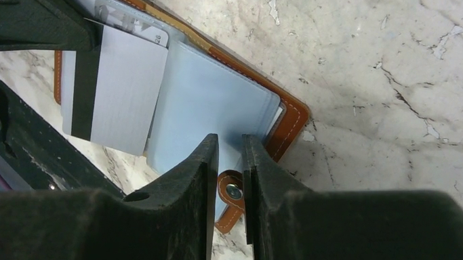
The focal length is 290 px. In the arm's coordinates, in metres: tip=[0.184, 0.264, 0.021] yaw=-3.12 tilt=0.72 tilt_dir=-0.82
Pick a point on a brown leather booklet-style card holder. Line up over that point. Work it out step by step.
Brown leather booklet-style card holder: at (293, 119)
Going straight down, the gripper lands at: (236, 136)
Gap right in the image ≈ 0.029 m
Gap up in the image ≈ 0.014 m
Image right, in the arm's axes = (cos(yaw), sin(yaw)) = (cos(-3.12), sin(-3.12)) = (-1.000, -0.022)
Image up, in the arm's axes = (-sin(yaw), cos(yaw)) = (0.022, -1.000)
Move = gap right × image right + gap up × image up = 0.029 × (-1.000, -0.022) + 0.014 × (0.022, -1.000) = (-0.029, -0.015) m
New position = tip + move = (0.184, 0.264) + (-0.029, -0.015) = (0.155, 0.249) m
Distance to move = √((-0.029)² + (-0.015)²) = 0.033 m
Lined up to begin with (within 0.02 m)? 0.033 ≥ 0.02, so no
